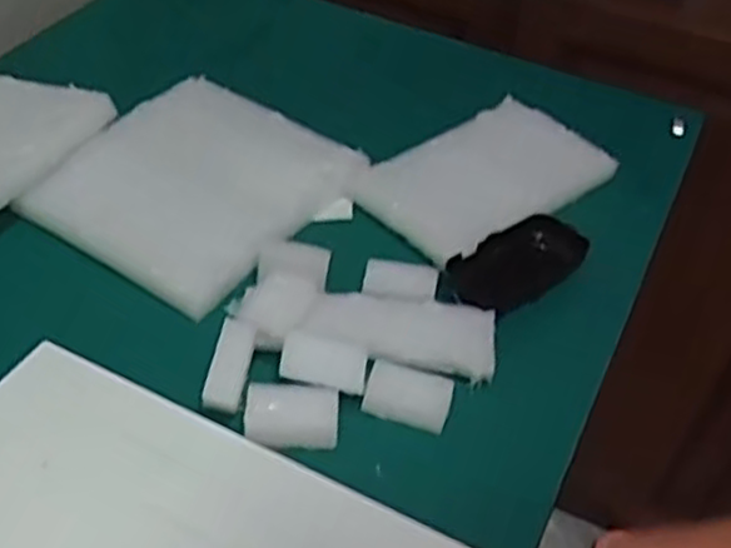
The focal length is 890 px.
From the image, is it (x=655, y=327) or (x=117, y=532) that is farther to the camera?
(x=655, y=327)

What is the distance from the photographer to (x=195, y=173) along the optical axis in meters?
0.711

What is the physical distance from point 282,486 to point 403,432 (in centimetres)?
8.4

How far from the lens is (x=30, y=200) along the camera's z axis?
2.124 ft

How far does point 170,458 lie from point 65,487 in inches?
2.31

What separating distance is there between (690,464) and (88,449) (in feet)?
2.984

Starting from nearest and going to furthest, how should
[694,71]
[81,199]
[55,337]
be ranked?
[55,337] → [81,199] → [694,71]

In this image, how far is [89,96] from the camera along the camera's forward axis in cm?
70.9

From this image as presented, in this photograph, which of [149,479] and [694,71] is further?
[694,71]

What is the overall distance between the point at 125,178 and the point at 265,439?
278mm

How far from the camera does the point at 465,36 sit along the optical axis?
0.936m

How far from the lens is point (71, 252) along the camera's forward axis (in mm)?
633

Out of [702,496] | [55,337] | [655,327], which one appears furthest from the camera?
[702,496]

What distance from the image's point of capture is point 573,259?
0.653 metres

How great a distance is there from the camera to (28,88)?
0.724m

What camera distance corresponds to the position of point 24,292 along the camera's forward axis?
57.8cm

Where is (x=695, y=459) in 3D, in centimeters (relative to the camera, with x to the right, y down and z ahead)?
(42.9, 24.2, 117.7)

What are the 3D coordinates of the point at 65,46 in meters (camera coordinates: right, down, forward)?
(-0.316, -0.240, 0.926)

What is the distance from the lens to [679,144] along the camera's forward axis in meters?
0.782

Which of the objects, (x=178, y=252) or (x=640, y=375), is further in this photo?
(x=640, y=375)

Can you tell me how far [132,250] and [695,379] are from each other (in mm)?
739

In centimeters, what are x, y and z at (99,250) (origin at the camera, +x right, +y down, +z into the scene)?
(-19.8, -1.7, 65.4)

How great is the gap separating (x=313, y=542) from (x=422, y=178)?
317 millimetres
